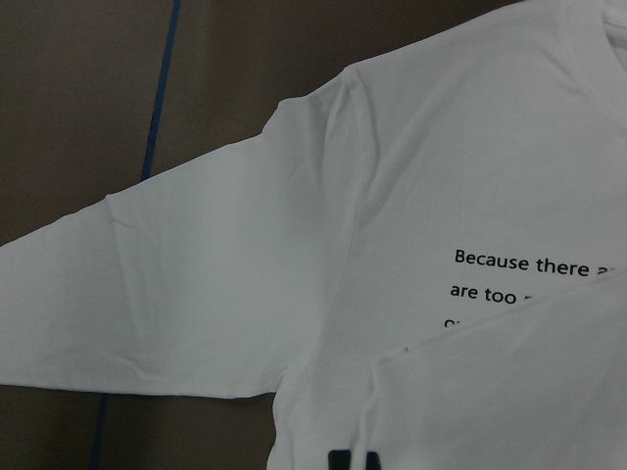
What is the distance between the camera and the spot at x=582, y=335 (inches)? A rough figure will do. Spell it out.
ten inches

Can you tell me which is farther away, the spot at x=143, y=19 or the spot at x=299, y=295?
the spot at x=143, y=19

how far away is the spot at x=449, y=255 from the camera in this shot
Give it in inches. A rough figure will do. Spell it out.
twelve inches

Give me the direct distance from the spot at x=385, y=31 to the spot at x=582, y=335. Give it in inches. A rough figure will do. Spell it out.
ten inches

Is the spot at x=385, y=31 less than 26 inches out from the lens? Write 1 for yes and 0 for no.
1

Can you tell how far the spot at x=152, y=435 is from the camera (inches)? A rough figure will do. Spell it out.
fifteen inches

